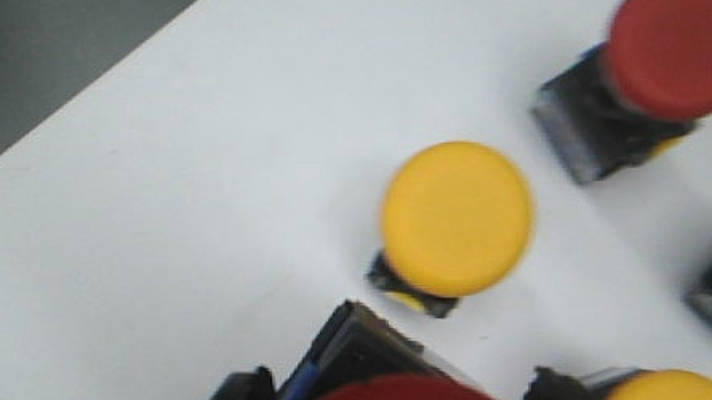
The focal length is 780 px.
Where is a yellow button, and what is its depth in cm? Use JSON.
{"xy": [456, 215], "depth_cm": 18.8}
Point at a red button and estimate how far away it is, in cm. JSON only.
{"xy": [680, 44], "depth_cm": 19.8}
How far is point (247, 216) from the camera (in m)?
0.26
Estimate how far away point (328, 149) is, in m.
0.27
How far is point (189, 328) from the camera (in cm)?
25.5
